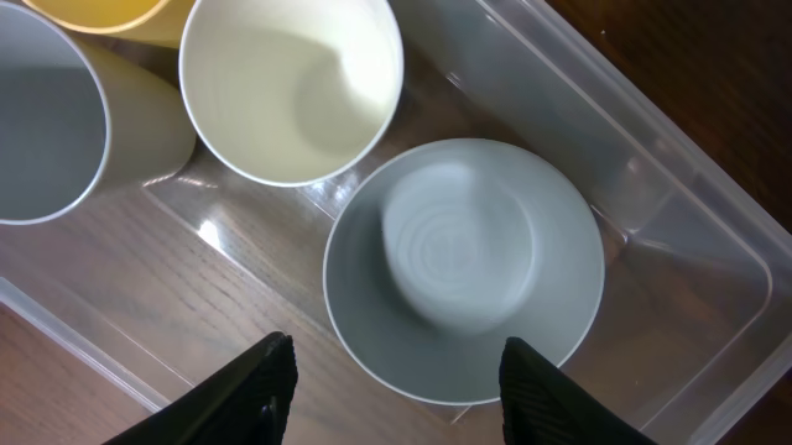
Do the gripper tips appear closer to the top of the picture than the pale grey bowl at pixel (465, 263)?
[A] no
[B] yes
[A] no

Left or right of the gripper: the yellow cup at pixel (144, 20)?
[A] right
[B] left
[B] left

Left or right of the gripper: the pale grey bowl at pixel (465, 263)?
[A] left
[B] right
[B] right

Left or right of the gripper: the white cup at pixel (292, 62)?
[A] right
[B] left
[B] left

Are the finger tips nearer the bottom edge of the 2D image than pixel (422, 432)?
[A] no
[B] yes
[A] no

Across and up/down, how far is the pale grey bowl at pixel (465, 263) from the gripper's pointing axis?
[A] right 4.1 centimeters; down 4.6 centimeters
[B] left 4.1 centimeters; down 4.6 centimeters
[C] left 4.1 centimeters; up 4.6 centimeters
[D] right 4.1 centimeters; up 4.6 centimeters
[A] right 4.1 centimeters; down 4.6 centimeters

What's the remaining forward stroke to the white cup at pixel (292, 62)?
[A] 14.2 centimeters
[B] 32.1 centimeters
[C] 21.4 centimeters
[A] 14.2 centimeters

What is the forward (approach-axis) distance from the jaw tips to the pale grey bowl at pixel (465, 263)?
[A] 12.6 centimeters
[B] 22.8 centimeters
[A] 12.6 centimeters

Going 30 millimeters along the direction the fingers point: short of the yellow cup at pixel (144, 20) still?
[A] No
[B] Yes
[B] Yes

